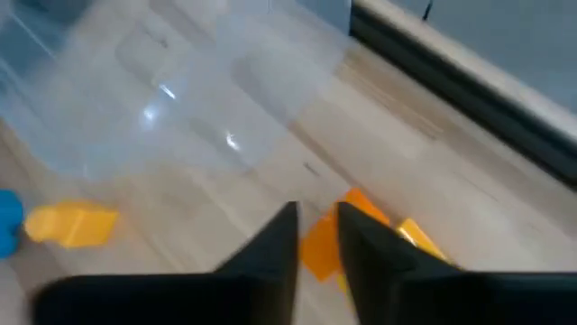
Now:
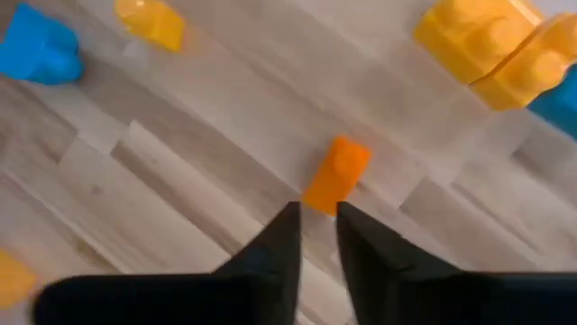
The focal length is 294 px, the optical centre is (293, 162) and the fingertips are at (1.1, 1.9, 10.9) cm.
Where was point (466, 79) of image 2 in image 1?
out of view
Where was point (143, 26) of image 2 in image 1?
[55, 238]
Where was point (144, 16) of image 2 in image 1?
[56, 229]
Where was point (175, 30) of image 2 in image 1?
[101, 227]
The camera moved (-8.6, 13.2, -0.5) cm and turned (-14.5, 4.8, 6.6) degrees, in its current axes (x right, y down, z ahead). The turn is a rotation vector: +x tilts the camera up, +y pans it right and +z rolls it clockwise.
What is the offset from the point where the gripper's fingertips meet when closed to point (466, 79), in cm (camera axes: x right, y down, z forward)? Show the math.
Same point in image 1: out of view, so can't triangulate
Depth by eye ≈ 23.9 cm
Right of the camera = (x - centre x) * depth / focal length = (466 - 293) * 23.9 / 294 = 14.1 cm
Down from the camera = (y - centre y) * depth / focal length = (79 - 162) * 23.9 / 294 = -6.7 cm
From the fingertips = (right, down, depth) - fingertips = (14.1, -6.7, 23.9) - (1.1, 1.9, 10.9) = (13.0, -8.6, 13.0) cm
Is that point where the fingertips would close? no
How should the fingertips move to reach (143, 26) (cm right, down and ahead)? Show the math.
Same point in image 1: (55, 238)
Lens distortion: small
With the camera's turn undone = (55, 238) rotated by (14.5, -4.8, -6.6) degrees = (30, 193)
Shift in y = 193 - 26 = 167 px
Pixels from centre = 193 - 162 = 31 px
Depth = (focal length * move down - pixels from centre * move ahead) / shift = (294 * 13.2 - 31 * (-0.5)) / 167 = (3880.8 - (-15.5)) / 167 = 3896.3 / 167 = 23.3 cm
Right of the camera ≈ -12.0 cm
Down from the camera ≈ -10.9 cm
From the fingertips = (right, down, depth) - fingertips = (-12.0, -10.9, 23.3) - (1.1, 1.9, 10.9) = (-13.1, -12.8, 12.4) cm
Is that point where the fingertips would close? no
